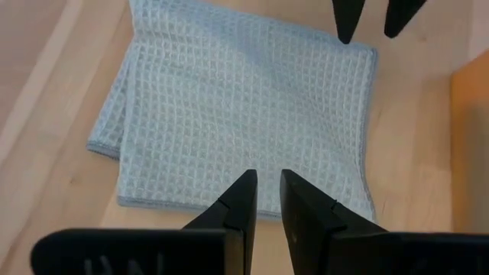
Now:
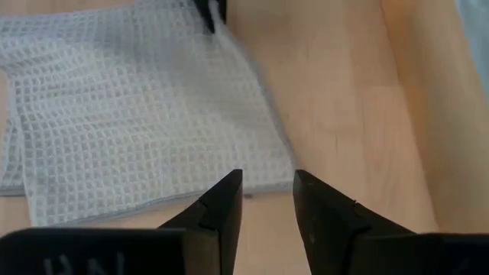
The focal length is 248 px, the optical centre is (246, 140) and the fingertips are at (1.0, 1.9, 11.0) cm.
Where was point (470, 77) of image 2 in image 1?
out of view
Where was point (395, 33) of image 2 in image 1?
[458, 124]
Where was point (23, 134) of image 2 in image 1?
[134, 99]
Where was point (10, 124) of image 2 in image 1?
[119, 82]
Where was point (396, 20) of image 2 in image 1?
[461, 112]
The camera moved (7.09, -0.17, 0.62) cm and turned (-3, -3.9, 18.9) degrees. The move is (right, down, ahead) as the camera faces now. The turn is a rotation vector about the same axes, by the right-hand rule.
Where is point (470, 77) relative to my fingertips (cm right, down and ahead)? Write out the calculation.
In image 1: out of view, so can't triangulate
Depth by eye: about 15.2 cm
Right of the camera: about 13.9 cm
Down from the camera: about -3.9 cm
Offset = (right, down, depth) - fingertips = (13.9, -3.9, 15.2) - (1.0, 1.9, 11.0) = (12.9, -5.8, 4.2) cm
Between the fingers? no
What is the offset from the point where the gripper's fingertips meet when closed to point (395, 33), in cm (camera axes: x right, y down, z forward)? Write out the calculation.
In image 1: (458, 124)
Lens distortion: small
With the camera's turn undone = (458, 124) rotated by (3, 3.9, -18.9) degrees = (471, 34)
Shift in x = 471 - 395 = 76 px
Pixels from centre = 471 - 246 = 225 px
Depth = (focal length * move right - pixels from centre * move ahead) / shift = (248 * 7.09 - 225 * 0.62) / 76 = (1758.32 - 139.5) / 76 = 1618.82 / 76 = 21.3 cm
Right of the camera: about 12.9 cm
Down from the camera: about -9.3 cm
Offset = (right, down, depth) - fingertips = (12.9, -9.3, 21.3) - (1.0, 1.9, 11.0) = (11.9, -11.2, 10.3) cm
Between the fingers? no
